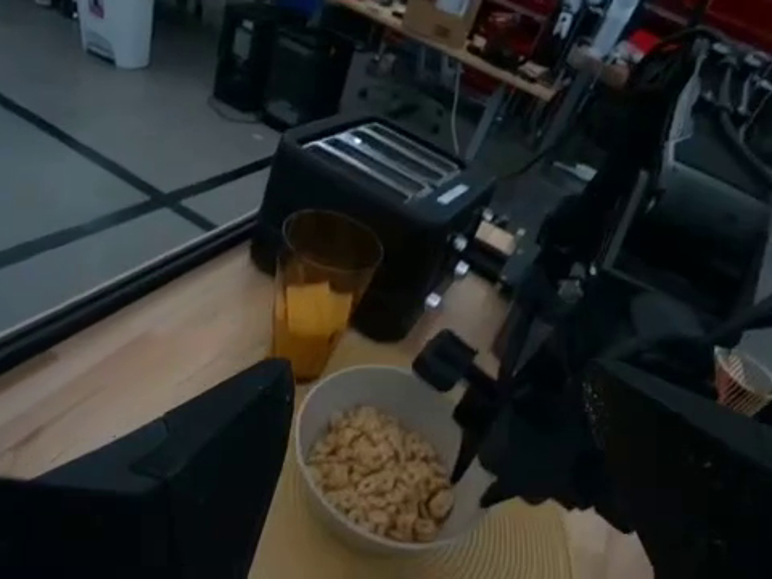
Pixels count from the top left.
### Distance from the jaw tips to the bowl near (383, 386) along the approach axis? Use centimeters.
It's 33.0 cm.

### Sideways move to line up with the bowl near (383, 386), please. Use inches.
About 1.1 in to the left.

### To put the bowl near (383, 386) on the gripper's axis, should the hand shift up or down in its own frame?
Shift down.

